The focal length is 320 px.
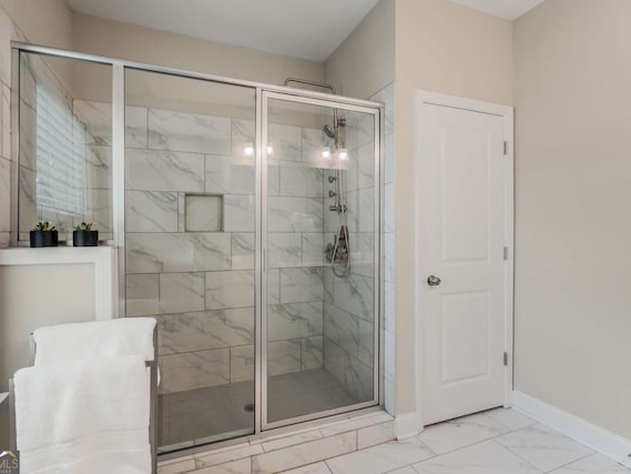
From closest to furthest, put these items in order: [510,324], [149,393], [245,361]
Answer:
[149,393] → [245,361] → [510,324]

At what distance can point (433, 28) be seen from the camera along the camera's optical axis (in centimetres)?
213

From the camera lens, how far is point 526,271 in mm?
2351

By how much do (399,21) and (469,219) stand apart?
1.36 m

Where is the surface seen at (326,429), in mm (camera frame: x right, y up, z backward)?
(62, -1134, -1912)

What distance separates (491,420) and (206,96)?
113 inches

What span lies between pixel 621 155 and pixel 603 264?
61cm

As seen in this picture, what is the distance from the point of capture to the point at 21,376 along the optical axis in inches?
38.9

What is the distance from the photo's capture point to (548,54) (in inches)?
86.4

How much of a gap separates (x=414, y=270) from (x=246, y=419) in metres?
1.38

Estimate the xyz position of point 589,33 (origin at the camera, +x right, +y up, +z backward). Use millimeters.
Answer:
(1621, 1205, -1978)

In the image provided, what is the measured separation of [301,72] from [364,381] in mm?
2658

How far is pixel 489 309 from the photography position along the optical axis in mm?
2365

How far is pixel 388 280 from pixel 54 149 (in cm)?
204

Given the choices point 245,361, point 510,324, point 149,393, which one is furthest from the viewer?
point 510,324

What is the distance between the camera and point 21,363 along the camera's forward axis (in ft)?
4.43

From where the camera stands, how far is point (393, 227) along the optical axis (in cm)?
208

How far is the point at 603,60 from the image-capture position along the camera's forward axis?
191 centimetres

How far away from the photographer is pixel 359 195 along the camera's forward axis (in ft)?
7.56

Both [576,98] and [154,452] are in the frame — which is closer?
[154,452]

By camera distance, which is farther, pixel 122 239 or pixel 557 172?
pixel 557 172

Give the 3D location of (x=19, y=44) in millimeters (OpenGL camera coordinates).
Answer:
(-1367, 884, -1436)

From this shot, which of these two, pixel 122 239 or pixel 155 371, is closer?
pixel 155 371
